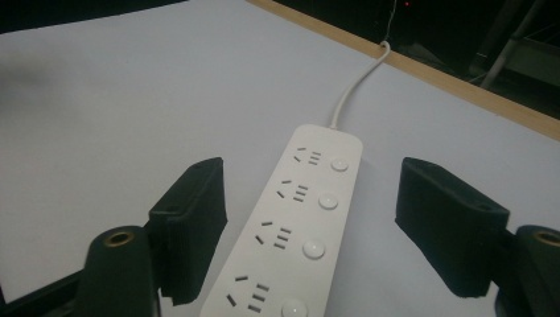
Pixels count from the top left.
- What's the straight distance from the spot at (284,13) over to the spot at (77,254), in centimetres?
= 57.0
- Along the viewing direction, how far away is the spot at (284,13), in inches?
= 23.9
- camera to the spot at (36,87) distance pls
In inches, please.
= 14.0
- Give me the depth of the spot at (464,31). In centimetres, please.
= 158.0
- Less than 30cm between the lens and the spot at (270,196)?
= yes
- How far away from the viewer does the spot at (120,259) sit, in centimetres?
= 5.8
